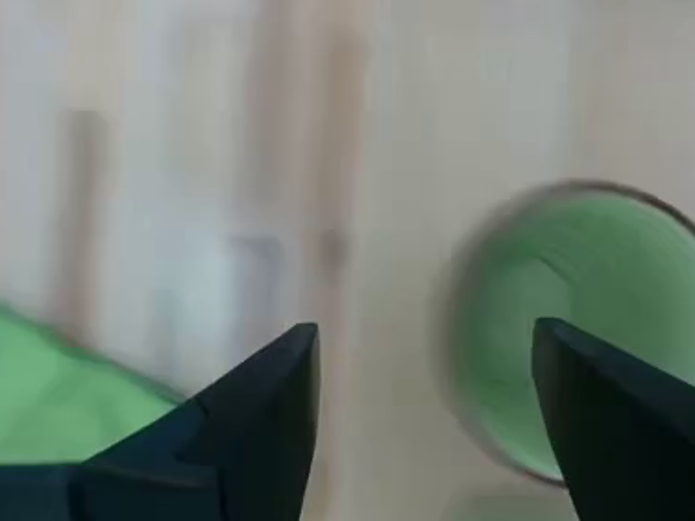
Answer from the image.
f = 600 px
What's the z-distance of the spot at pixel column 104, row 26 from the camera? That's 433 mm.
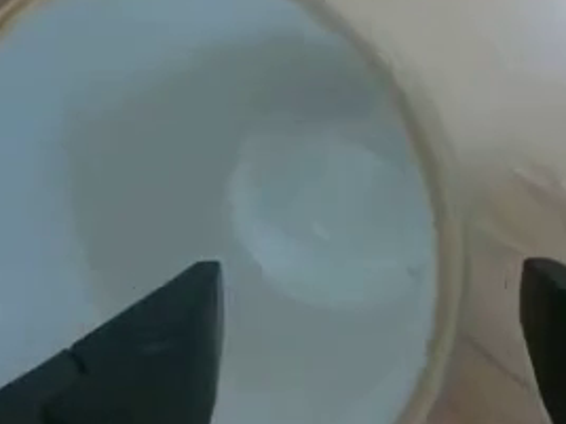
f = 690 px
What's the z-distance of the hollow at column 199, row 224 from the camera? That's 212 mm.
